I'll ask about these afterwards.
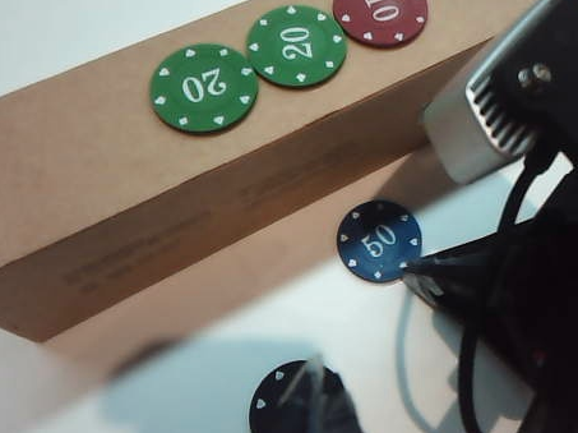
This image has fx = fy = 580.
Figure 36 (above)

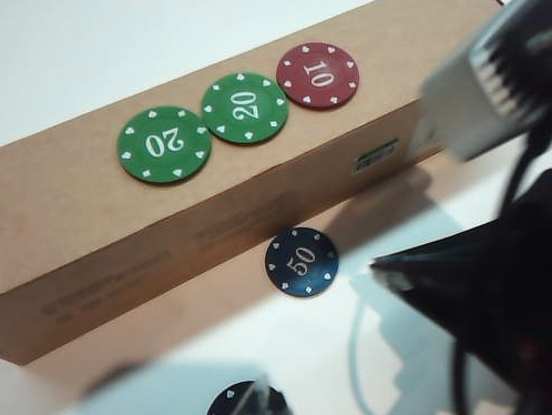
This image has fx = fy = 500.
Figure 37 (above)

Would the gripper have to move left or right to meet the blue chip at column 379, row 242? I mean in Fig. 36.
That's right.
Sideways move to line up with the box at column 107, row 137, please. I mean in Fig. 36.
8.6 centimetres left.
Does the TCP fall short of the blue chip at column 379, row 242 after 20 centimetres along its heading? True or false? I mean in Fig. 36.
false
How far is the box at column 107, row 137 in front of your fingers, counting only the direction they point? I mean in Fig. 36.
The box at column 107, row 137 is 11.9 centimetres ahead.
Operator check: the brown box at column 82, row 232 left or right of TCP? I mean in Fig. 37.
For the brown box at column 82, row 232, it's left.
